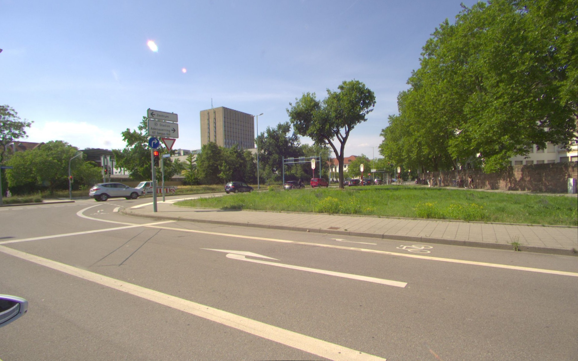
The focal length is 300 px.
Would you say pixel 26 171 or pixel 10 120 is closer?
pixel 26 171

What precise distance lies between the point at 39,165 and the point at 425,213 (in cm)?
4983

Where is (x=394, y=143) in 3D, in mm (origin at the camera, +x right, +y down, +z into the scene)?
(18301, -7079, 51603)

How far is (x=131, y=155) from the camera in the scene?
55.0 meters

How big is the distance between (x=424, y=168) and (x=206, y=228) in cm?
6477

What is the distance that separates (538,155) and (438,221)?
68334 mm

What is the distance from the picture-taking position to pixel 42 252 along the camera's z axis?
6887mm

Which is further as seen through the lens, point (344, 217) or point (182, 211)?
point (182, 211)

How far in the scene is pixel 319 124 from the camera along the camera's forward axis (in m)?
27.9

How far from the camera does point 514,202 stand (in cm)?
1508

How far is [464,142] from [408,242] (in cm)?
2966

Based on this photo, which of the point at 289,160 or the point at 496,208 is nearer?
the point at 496,208

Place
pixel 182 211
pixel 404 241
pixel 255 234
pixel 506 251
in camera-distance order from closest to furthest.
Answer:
pixel 506 251 < pixel 404 241 < pixel 255 234 < pixel 182 211

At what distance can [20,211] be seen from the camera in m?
17.2

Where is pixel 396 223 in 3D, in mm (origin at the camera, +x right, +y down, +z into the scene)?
(3633, 1241, 10030)

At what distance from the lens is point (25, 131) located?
6107 cm

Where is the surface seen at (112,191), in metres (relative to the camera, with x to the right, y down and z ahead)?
(-16.74, 0.46, 27.96)

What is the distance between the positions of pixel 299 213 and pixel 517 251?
26.5 feet

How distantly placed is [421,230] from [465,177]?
1362 inches

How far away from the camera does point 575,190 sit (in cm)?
2210

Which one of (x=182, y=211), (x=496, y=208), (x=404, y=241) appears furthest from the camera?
(x=182, y=211)

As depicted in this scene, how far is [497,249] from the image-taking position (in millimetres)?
6934

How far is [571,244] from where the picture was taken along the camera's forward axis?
22.2 feet
